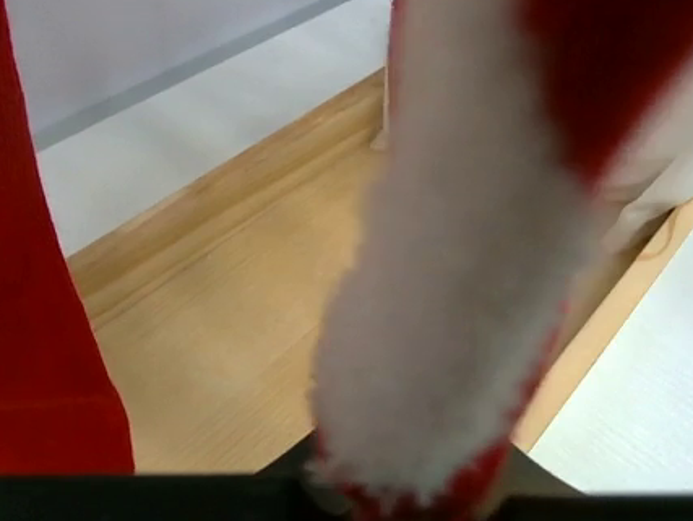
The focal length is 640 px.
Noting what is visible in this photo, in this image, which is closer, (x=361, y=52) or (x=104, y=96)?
(x=104, y=96)

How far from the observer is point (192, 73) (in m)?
0.52

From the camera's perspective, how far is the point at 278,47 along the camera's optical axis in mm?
545

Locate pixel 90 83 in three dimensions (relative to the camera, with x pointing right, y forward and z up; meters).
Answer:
(-0.185, 0.483, 0.128)

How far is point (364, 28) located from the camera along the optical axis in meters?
0.58

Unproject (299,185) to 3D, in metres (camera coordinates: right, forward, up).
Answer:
(-0.031, 0.437, 0.050)

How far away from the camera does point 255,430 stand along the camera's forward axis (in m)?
0.33

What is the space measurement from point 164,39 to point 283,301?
254 millimetres

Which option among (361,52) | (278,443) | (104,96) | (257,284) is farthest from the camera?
(361,52)

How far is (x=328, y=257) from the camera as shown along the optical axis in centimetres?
40.7

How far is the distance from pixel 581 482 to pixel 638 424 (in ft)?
0.18

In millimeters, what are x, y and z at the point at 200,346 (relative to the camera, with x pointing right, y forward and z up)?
(-81, 360, -48)

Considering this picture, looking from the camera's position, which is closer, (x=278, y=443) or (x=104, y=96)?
(x=278, y=443)

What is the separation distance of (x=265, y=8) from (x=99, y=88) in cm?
16.4

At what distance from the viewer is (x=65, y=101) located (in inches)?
18.73

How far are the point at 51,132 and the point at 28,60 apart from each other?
0.160 ft

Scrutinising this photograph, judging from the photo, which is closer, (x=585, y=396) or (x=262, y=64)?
(x=585, y=396)

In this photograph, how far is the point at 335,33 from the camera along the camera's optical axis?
1.862 feet

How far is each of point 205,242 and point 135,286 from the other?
0.05m

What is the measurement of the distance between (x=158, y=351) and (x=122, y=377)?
2.3 centimetres

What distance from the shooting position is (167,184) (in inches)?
17.29

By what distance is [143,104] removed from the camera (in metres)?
0.48

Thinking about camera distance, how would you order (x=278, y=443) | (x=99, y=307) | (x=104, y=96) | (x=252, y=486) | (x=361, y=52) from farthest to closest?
(x=361, y=52), (x=104, y=96), (x=99, y=307), (x=278, y=443), (x=252, y=486)
